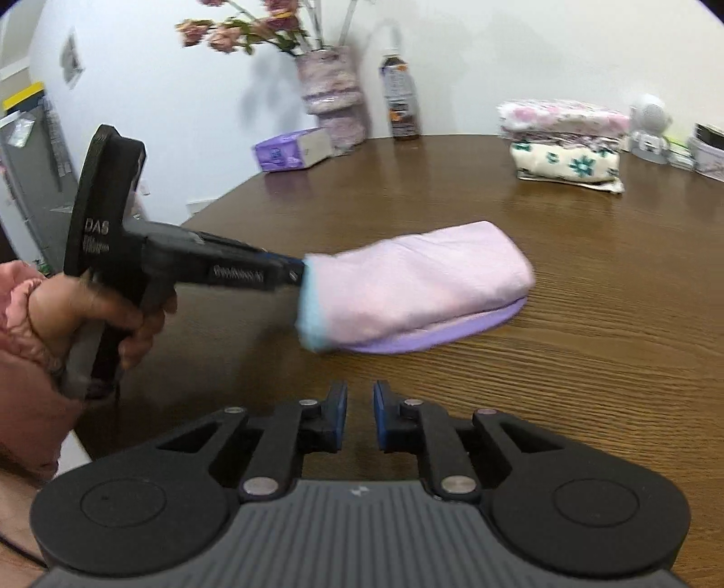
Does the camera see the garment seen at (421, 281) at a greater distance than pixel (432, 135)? No.
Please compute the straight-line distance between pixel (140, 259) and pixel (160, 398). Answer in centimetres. About 13 centimetres.
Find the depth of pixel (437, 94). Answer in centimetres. About 62 centimetres.
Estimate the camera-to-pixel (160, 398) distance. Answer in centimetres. About 23 centimetres.
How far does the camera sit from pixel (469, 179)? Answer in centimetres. About 42 centimetres.
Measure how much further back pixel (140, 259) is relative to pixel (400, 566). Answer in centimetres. About 12 centimetres.
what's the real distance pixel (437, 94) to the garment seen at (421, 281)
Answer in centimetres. About 61 centimetres.
